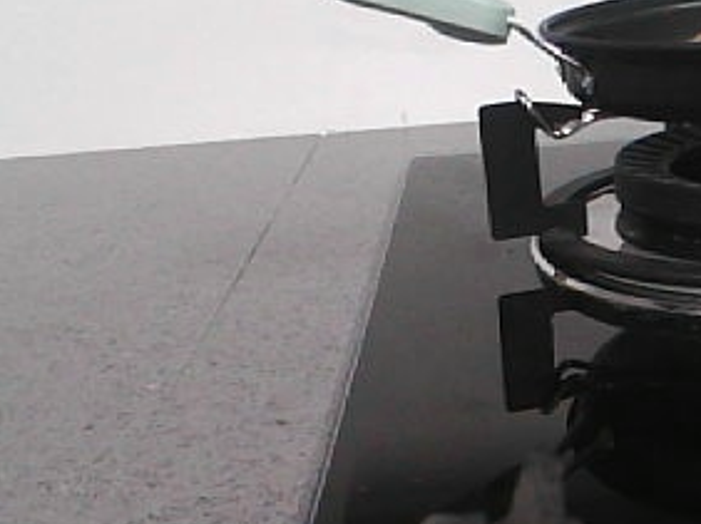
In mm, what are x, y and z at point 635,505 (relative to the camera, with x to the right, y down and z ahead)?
(68, 59, 285)

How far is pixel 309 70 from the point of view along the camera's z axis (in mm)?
728

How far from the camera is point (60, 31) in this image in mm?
735

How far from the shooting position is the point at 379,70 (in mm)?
724

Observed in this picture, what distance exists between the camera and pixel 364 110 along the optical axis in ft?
2.406

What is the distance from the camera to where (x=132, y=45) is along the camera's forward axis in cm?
73.4

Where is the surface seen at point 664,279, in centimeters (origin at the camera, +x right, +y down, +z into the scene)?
(10.2, 0.5, 38.8)

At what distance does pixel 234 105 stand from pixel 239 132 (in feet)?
0.054

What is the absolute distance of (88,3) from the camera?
72.8cm

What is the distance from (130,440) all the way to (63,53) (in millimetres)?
418

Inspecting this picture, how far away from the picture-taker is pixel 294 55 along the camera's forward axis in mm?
726

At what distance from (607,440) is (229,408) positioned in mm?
124

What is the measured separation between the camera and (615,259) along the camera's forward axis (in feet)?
1.338

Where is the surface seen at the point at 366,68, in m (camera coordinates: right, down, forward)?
(0.010, -0.113, 0.725)

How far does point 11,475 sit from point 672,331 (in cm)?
20.2

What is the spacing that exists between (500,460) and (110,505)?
0.105m

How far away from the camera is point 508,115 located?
42.9 cm
